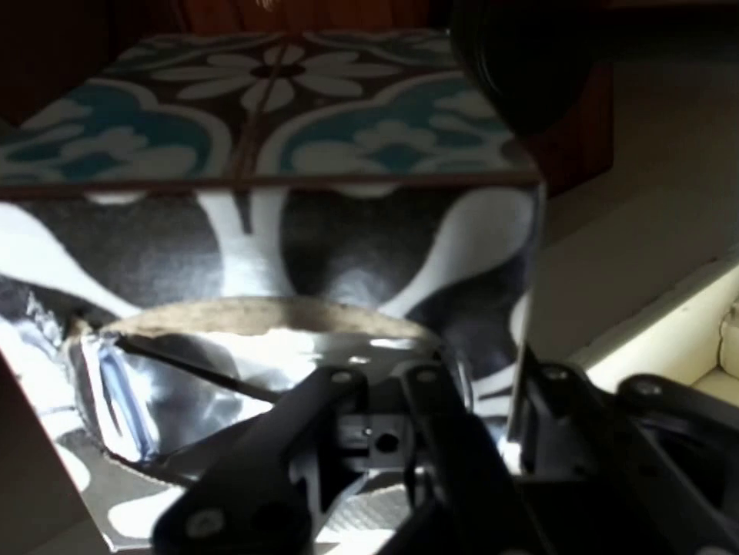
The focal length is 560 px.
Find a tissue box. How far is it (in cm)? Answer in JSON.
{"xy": [258, 209], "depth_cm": 10.3}
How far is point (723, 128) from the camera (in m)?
0.65
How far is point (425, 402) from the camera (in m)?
0.11
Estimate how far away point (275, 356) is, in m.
0.12
